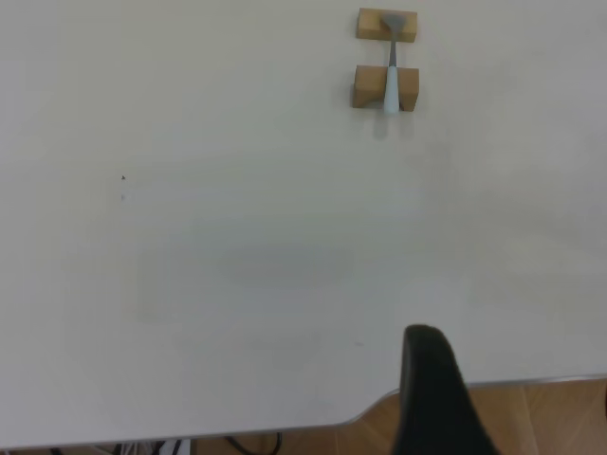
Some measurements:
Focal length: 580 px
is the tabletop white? yes, the tabletop is white.
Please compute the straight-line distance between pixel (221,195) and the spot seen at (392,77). About 0.194 m.
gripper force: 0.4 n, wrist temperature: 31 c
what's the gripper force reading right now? the gripper force is reading 0.4 n.
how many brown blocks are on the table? two blocks
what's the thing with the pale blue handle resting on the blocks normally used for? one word eating
